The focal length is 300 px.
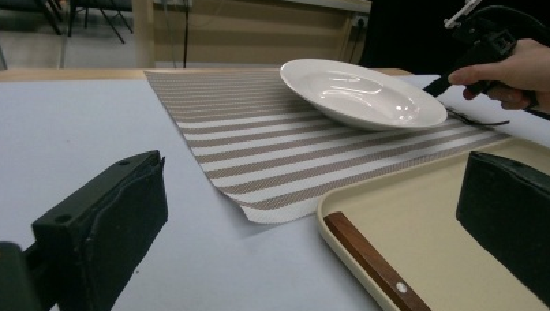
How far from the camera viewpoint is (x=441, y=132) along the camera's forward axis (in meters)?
0.395

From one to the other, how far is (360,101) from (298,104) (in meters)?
0.101

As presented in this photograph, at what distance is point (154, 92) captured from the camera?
34.4 cm

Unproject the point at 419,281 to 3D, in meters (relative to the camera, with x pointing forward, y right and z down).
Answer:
(0.181, 0.090, 0.078)

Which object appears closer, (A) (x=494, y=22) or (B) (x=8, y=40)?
(A) (x=494, y=22)

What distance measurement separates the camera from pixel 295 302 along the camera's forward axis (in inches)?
6.20

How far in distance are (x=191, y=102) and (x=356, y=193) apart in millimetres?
210

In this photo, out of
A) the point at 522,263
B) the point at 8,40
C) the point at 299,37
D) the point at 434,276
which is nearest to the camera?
the point at 522,263

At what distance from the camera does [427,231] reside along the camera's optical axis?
220mm

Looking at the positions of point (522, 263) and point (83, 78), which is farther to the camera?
point (83, 78)

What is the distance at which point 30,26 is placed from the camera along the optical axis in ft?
8.948

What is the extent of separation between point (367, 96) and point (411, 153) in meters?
0.139

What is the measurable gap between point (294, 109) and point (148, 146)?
18.4 cm

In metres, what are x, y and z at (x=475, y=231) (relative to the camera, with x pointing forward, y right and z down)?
(0.087, 0.060, 0.023)

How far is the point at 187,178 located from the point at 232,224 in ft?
0.186

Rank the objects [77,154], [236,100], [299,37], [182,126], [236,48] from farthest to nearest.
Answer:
[299,37] > [236,48] > [236,100] > [182,126] > [77,154]

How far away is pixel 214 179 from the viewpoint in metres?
0.230

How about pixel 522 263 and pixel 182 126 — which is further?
pixel 182 126

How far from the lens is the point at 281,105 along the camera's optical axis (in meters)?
0.376

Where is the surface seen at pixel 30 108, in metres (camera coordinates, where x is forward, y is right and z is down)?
(0.269, -0.221, -0.043)

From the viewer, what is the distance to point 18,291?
0.045m

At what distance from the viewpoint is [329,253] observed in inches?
7.45

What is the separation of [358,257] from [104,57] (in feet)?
9.048
